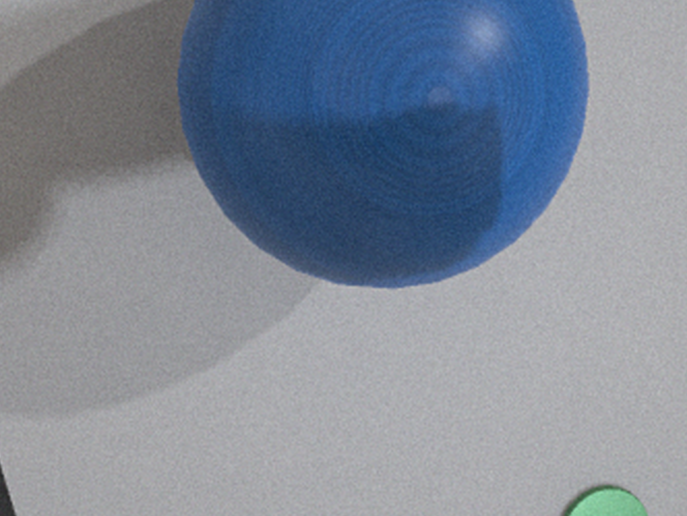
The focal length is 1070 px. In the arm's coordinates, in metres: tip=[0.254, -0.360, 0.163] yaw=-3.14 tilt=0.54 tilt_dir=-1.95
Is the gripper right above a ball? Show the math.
Ball: pixel (383, 83)
Spot straight below the gripper: (242, 233)
Error right in the picture ≈ 0.012 m
Error up in the picture ≈ 0.033 m
Picture right, in the arm's axes = (cos(yaw), sin(yaw)) = (cos(-3.14), sin(-3.14)) = (-1.000, -0.002)
Picture up, in the arm's axes = (-sin(yaw), cos(yaw)) = (0.002, -1.000)
Move = error right × picture right + error up × picture up = 0.012 × (-1.000, -0.002) + 0.033 × (0.002, -1.000) = (-0.012, -0.033) m
New position = tip + move = (0.254, -0.360) + (-0.012, -0.033) = (0.242, -0.393) m
Distance to move = √((-0.012)² + (-0.033)²) = 0.035 m
Lined up (within 0.02 m)? 0.035 ≥ 0.02, so no
